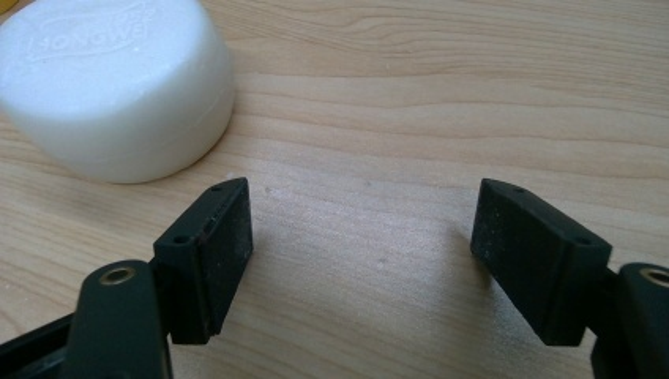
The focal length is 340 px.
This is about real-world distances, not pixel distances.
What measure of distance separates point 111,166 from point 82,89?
2.3 centimetres

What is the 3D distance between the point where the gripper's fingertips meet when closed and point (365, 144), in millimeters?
25

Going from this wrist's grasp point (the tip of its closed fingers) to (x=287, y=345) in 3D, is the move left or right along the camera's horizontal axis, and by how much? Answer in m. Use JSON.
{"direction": "left", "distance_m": 0.021}

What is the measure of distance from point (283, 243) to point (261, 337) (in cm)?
2.7

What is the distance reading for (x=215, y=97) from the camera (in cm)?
10.6

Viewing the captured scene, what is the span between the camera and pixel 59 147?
3.70 inches

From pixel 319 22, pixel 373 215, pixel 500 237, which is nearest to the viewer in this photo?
pixel 500 237

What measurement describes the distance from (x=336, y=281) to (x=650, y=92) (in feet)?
0.479

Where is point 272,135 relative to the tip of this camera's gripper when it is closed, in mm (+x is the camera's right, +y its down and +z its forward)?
(-31, -26, 13)

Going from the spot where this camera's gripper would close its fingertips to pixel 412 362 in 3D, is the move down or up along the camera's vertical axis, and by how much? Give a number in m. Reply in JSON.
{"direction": "down", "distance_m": 0.039}

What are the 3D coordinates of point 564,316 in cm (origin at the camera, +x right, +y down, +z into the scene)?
(4.3, 2.4, 6.4)

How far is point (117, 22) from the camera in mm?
99

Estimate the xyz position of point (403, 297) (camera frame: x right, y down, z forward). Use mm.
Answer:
(20, 31, 98)

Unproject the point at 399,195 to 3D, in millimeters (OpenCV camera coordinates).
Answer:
(22, 2, 114)

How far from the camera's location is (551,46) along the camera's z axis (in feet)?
0.487

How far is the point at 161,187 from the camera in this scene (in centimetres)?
11.5

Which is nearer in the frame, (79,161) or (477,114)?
(79,161)

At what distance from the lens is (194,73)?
96 millimetres

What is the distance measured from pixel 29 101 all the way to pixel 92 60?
0.061ft

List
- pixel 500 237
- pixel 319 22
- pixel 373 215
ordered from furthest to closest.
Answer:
pixel 319 22, pixel 373 215, pixel 500 237

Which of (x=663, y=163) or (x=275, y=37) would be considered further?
(x=275, y=37)

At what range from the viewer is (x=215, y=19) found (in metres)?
0.157

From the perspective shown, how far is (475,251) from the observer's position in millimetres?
102

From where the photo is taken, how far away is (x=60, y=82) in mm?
89

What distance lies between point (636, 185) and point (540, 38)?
0.247 feet

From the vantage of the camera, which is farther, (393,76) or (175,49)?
(393,76)

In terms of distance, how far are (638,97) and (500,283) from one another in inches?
4.48
